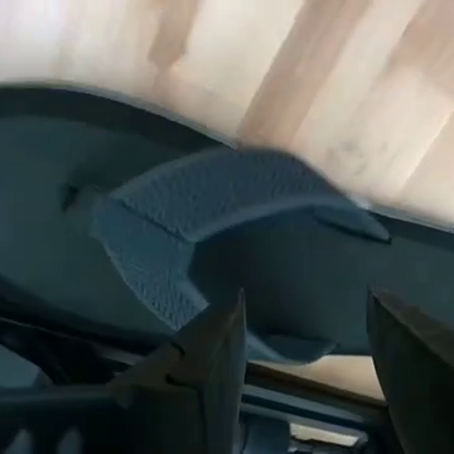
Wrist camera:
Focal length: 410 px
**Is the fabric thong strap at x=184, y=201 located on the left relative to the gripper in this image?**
Yes

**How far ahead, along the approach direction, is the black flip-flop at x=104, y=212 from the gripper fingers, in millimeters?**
Around 39 millimeters

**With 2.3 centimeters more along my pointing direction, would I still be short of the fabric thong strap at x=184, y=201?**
Yes

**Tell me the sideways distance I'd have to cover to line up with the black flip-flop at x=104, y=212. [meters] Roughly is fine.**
0.07 meters to the left

